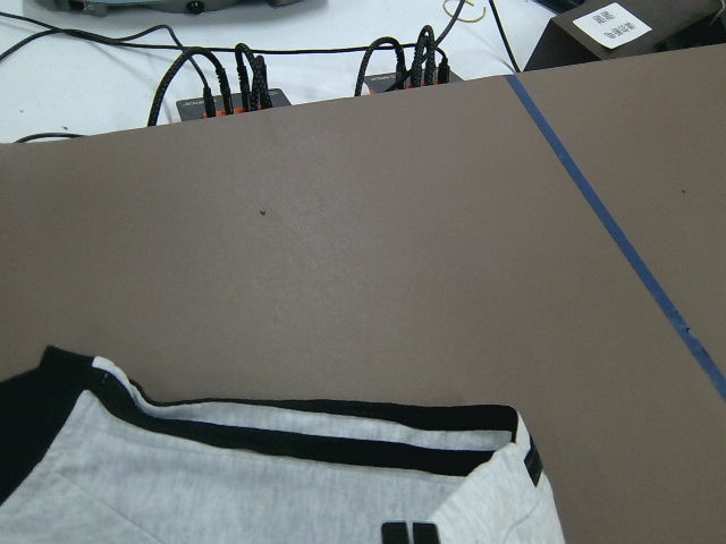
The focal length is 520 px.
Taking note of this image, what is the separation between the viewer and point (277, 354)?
26.4 cm

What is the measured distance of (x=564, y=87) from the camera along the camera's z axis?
410mm

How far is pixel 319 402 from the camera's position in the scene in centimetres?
25.4

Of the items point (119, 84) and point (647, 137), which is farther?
point (119, 84)

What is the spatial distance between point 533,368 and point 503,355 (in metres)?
0.02

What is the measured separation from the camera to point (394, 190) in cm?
32.9

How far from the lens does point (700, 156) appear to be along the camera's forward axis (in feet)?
1.30

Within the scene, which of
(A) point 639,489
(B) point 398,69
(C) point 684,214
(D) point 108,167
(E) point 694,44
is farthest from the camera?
(E) point 694,44

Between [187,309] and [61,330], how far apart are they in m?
0.06

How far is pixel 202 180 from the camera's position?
1.012ft

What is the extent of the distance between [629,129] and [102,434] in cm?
40.0

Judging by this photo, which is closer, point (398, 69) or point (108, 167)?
point (108, 167)

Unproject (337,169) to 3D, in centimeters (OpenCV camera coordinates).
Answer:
(-1.7, -6.4, 33.0)

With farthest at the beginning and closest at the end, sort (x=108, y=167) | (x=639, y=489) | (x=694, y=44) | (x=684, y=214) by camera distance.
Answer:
(x=694, y=44)
(x=684, y=214)
(x=108, y=167)
(x=639, y=489)

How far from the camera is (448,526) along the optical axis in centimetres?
18.1

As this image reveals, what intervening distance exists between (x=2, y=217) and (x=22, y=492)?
143 millimetres

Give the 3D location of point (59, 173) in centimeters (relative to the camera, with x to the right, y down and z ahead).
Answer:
(-17.1, -5.4, 29.4)

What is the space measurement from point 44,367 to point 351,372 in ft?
0.46

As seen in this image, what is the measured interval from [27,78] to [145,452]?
0.39m

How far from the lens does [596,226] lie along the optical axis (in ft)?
1.12

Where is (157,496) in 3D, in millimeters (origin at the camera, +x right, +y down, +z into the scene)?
(-88, 97, 223)

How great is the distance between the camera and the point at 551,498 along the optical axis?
222 mm

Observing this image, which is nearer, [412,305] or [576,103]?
[412,305]
